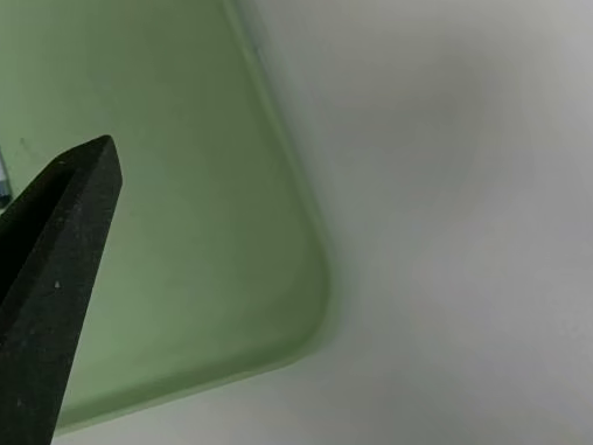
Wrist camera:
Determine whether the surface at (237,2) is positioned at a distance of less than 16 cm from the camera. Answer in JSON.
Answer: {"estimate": false}
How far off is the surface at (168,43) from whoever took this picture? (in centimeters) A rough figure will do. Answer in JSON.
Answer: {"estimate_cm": 28}
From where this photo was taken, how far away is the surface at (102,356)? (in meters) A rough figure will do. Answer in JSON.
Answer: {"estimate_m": 0.32}
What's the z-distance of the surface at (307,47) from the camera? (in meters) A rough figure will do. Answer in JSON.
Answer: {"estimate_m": 0.27}
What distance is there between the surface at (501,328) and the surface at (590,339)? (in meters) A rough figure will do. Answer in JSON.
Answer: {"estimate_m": 0.03}
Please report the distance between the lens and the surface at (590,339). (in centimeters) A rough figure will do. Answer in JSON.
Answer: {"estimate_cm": 25}
